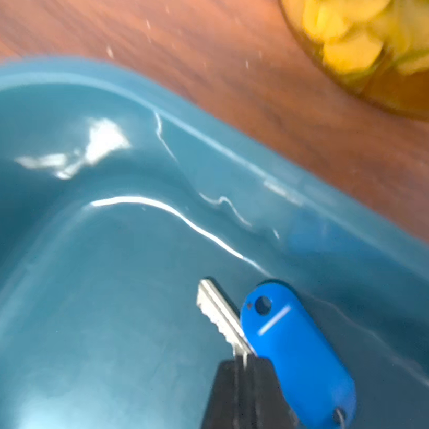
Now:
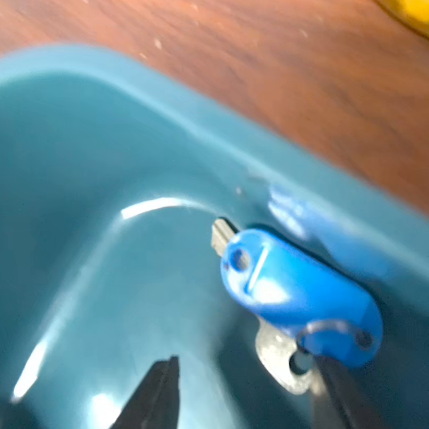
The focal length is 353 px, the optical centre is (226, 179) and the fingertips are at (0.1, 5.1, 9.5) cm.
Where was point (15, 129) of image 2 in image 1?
[5, 125]
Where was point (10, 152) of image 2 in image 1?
out of view
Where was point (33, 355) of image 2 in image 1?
out of view
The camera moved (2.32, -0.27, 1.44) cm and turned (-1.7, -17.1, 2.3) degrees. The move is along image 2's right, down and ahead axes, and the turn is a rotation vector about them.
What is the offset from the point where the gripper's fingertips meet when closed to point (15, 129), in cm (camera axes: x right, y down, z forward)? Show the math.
Same point in image 1: (5, 125)
Lens distortion: small
Without the rotation = (5, 125) rotated by (1.7, 17.1, -2.3) degrees = (129, 127)
Disparity in x = 129 - 15 = 114 px
Pixels from centre = 129 - 226 = -97 px
Depth = (focal length * move right - pixels from centre * move ahead) / disparity = (353 * 2.32 - (-97) * 1.44) / 114 = (818.96 - (-139.68)) / 114 = 958.64 / 114 = 8.4 cm
Right of the camera = (x - centre x) * depth / focal length = (15 - 226) * 8.4 / 353 = -5.0 cm
Down from the camera = (y - centre y) * depth / focal length = (129 - 179) * 8.4 / 353 = -1.2 cm
Offset = (right, down, depth) - fingertips = (-5.0, -1.2, 8.4) - (0.1, 5.1, 9.5) = (-5.1, -6.3, -1.1) cm
Between the fingers? no
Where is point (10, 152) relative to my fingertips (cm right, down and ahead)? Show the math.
Same point in image 1: out of view, so can't triangulate
Estimated depth ≈ 8.9 cm
Right of the camera = (x - centre x) * depth / focal length = (10 - 226) * 8.9 / 353 = -5.4 cm
Down from the camera = (y - centre y) * depth / focal length = (152 - 179) * 8.9 / 353 = -0.7 cm
Offset = (right, down, depth) - fingertips = (-5.4, -0.7, 8.9) - (0.1, 5.1, 9.5) = (-5.5, -5.8, -0.6) cm
Between the fingers? no
